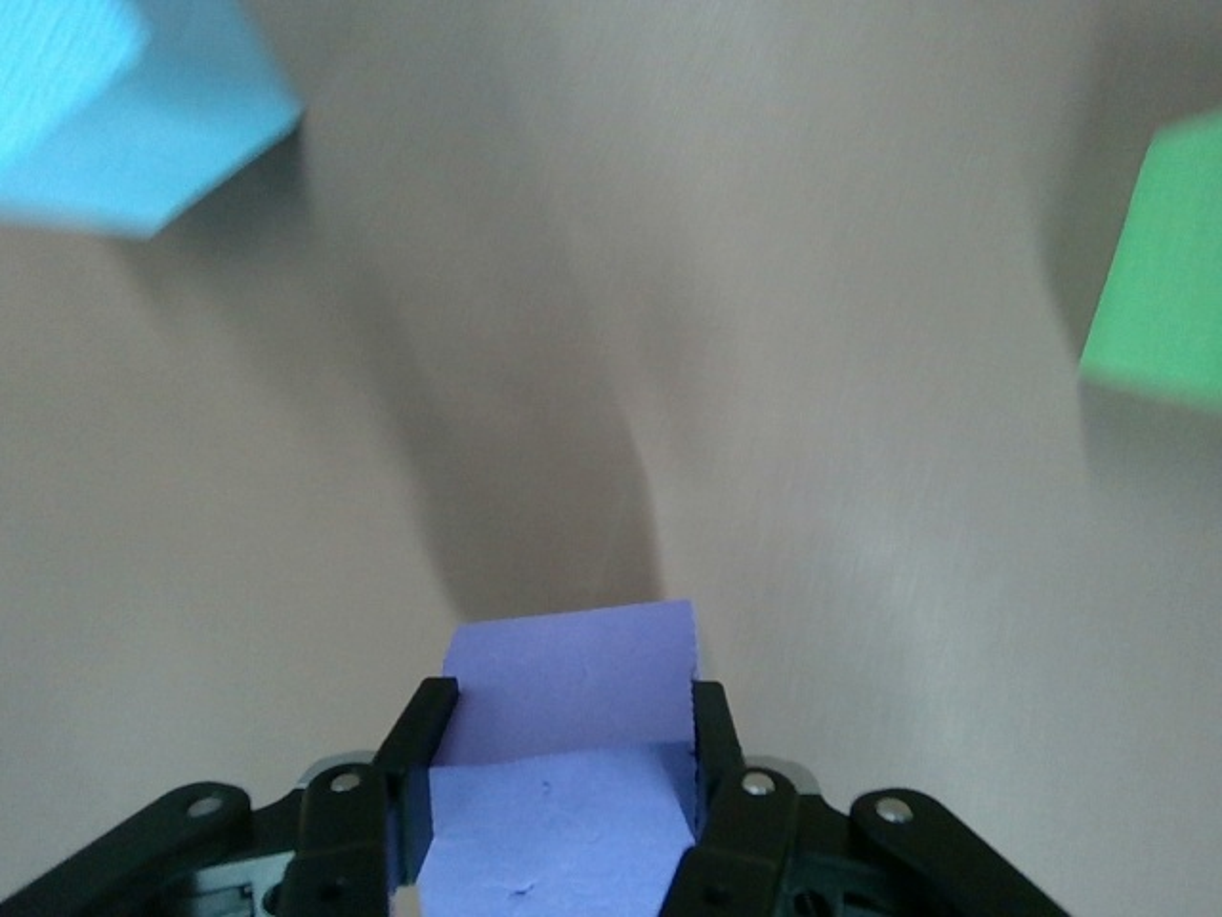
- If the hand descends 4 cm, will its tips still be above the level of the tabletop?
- yes
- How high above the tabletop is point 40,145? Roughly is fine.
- about 6 cm
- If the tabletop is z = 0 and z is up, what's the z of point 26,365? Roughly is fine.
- about 0 cm
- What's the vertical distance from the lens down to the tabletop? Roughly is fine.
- about 21 cm
